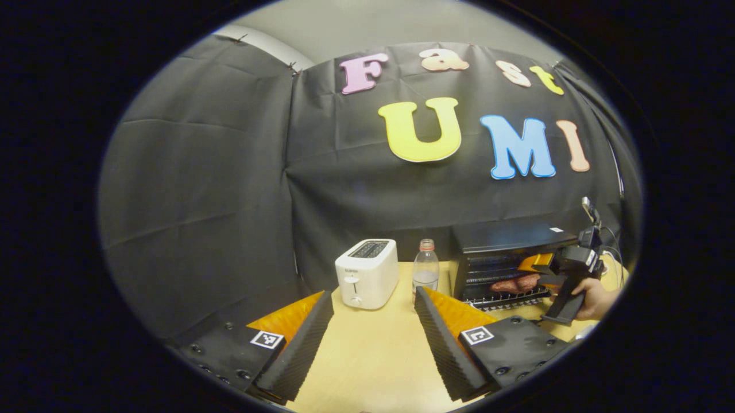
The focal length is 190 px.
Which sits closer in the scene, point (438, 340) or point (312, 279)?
point (438, 340)

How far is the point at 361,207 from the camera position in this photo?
78.1 cm

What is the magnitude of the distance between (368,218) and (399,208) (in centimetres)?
14.1

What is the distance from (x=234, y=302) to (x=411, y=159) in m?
0.935

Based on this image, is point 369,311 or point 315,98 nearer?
point 369,311

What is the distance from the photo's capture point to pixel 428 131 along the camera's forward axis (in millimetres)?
675

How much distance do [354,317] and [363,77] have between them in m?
1.232

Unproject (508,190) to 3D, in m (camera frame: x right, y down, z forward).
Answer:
(0.582, -0.092, 0.593)

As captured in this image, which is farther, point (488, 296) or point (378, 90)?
point (378, 90)

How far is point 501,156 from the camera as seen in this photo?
583 millimetres

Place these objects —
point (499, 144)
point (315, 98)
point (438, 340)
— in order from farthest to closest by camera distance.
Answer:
point (315, 98), point (499, 144), point (438, 340)

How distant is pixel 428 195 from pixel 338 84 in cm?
86.7

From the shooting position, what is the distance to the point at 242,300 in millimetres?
492

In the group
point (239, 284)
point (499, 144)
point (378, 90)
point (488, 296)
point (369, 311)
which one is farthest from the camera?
point (378, 90)

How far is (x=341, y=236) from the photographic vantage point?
835mm

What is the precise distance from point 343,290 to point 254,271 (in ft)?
1.320

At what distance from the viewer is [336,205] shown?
0.810m

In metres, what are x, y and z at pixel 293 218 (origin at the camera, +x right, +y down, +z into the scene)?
(-0.366, 0.047, 0.848)

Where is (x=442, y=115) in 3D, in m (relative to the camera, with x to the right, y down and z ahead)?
(0.319, -0.460, 0.640)

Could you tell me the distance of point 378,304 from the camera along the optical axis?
1.442 ft

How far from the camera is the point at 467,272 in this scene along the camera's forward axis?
1.173ft

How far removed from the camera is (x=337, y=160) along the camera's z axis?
787mm

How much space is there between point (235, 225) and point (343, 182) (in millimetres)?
491
